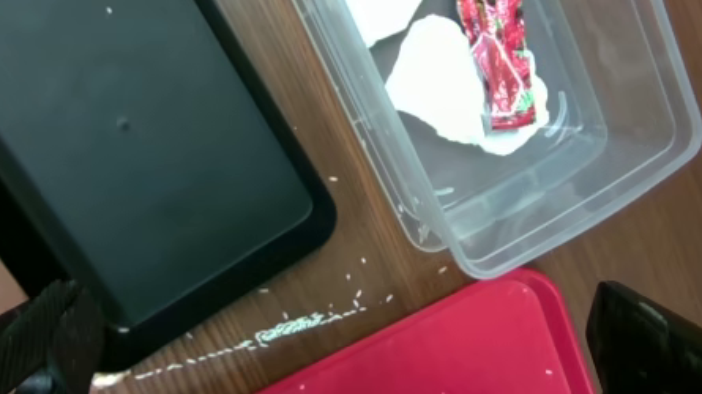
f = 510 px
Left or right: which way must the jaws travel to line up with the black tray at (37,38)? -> Left.
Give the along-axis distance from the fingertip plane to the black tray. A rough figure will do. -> About 249 mm along the axis.
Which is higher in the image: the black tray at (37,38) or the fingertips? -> The black tray at (37,38) is higher in the image.
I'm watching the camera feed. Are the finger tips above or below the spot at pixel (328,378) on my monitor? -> In the camera image, the finger tips are above the spot at pixel (328,378).
